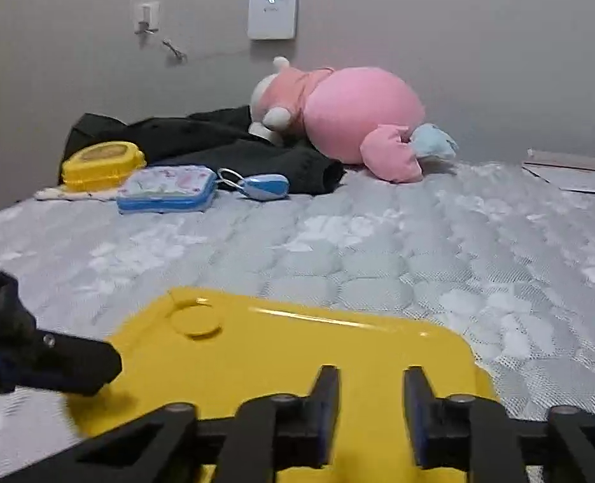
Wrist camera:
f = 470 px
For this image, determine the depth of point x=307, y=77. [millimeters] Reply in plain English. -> From the viewpoint of this photo, point x=307, y=77 is 1060 millimeters away.
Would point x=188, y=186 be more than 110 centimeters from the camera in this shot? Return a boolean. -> False
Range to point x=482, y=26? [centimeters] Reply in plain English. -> In this image, the depth of point x=482, y=26 is roughly 110.3 centimeters.
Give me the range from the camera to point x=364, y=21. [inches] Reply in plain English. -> Point x=364, y=21 has a depth from the camera of 46.1 inches.
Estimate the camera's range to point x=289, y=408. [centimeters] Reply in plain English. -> The camera is separated from point x=289, y=408 by 9.6 centimeters.
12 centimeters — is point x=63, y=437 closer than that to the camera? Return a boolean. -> False
